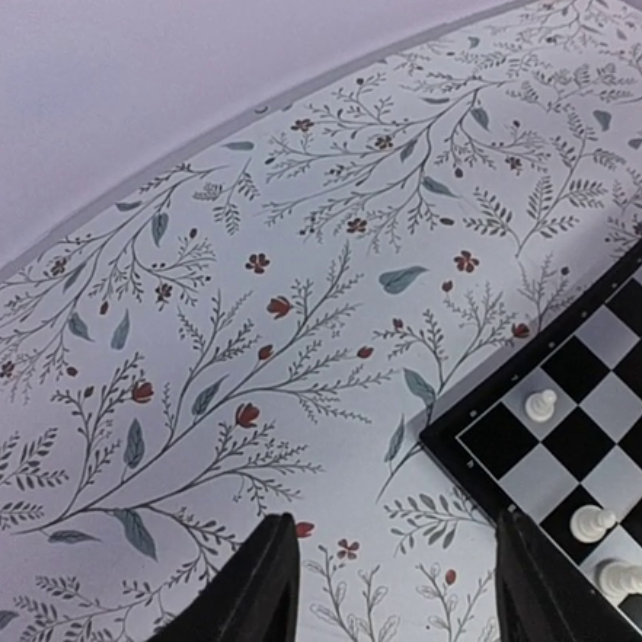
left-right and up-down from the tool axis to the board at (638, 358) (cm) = right 14.5, then down 7.0
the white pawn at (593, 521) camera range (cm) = 21.9
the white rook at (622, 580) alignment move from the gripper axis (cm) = right 11.3, then down 13.3
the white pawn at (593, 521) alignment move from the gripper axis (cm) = right 9.9, then down 11.5
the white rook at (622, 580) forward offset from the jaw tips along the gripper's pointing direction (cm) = 5.7
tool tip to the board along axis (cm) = 16.6
